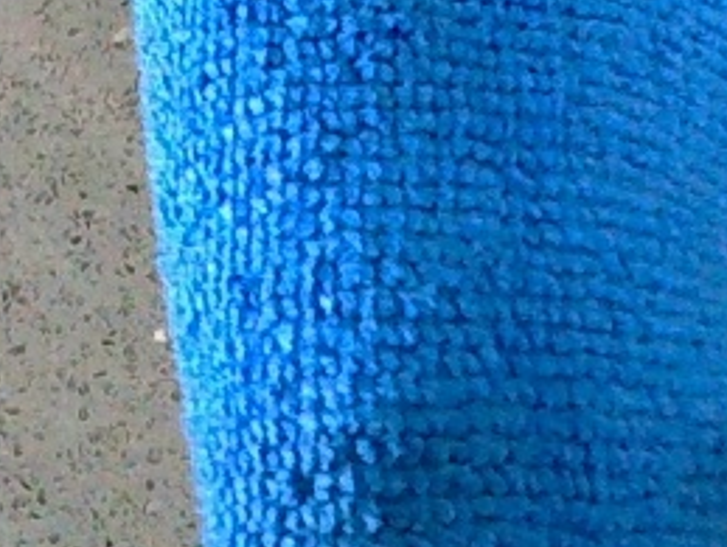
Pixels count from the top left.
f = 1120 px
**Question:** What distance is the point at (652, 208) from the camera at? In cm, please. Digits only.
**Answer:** 8.5

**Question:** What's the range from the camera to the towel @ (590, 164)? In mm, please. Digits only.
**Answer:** 82

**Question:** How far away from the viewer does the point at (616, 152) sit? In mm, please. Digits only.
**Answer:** 84

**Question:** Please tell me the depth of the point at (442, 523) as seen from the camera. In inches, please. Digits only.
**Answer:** 2.8

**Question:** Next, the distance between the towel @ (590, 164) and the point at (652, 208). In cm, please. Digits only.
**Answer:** 0.7

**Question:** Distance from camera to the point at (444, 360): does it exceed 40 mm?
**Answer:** yes

